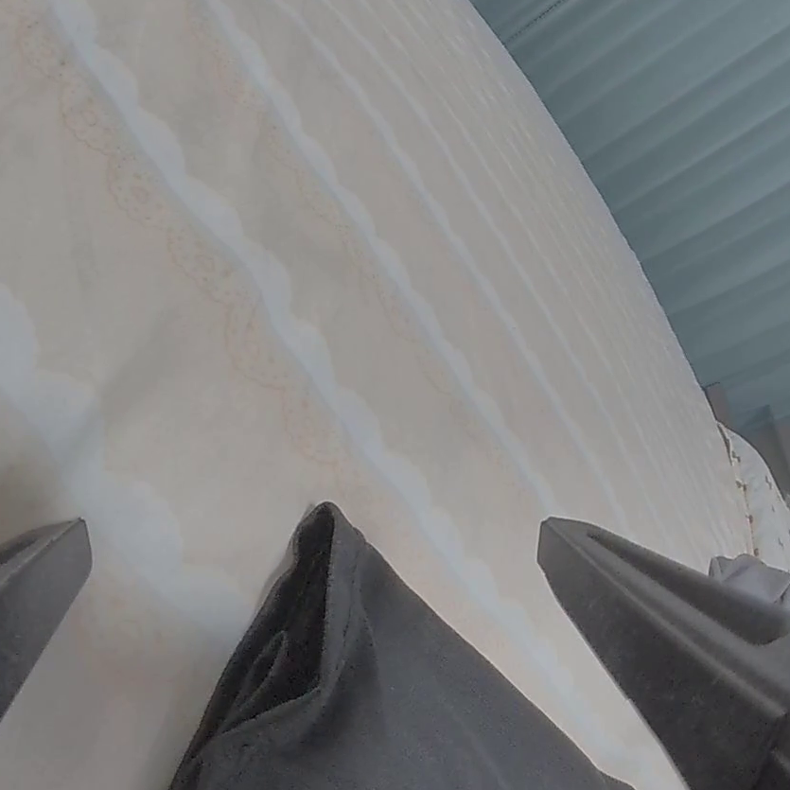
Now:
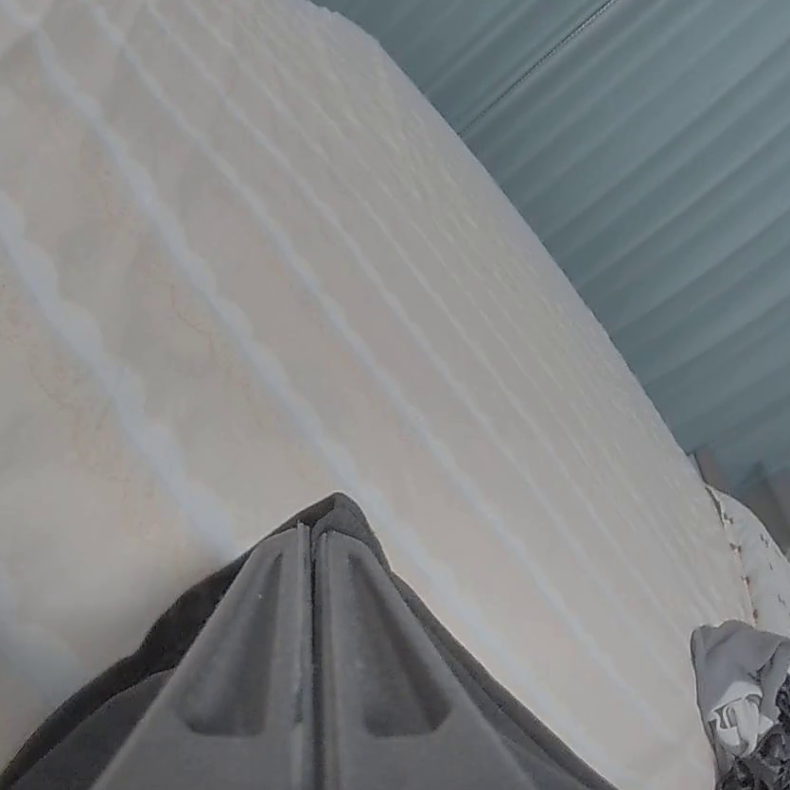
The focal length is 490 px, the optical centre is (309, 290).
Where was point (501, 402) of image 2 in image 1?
[571, 319]
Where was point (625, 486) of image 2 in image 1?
[662, 414]
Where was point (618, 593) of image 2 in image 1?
[661, 517]
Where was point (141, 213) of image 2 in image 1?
[254, 88]
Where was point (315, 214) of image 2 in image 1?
[407, 109]
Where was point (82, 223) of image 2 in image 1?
[199, 94]
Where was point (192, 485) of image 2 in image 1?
[342, 392]
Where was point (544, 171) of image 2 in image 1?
[586, 92]
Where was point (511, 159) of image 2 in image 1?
[553, 76]
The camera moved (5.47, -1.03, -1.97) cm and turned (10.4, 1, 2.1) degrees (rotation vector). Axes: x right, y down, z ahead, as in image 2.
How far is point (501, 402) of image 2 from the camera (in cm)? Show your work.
Match in image 1: (571, 319)
Lens distortion: too large to triangulate
Estimated depth ~ 41.6 cm
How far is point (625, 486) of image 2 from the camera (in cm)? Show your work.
Match in image 1: (662, 414)
Lens distortion: too large to triangulate
Estimated depth ~ 55.3 cm
